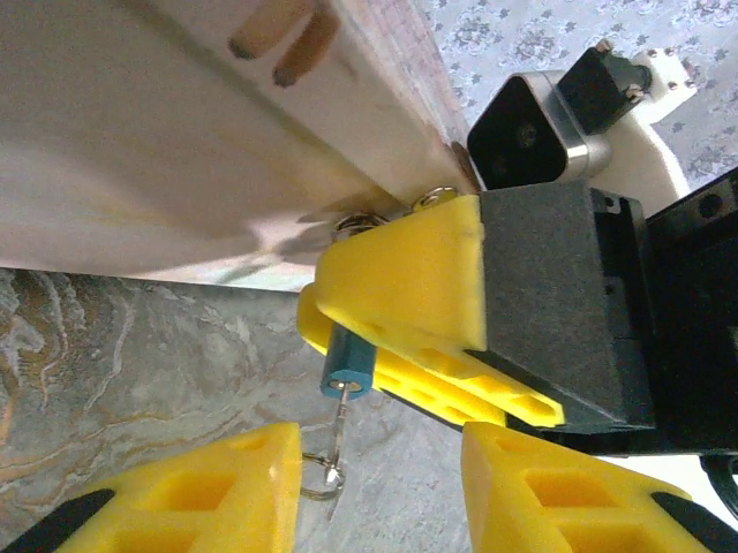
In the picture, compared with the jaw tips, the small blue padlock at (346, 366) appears higher.
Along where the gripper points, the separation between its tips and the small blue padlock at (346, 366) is 1.8 cm.
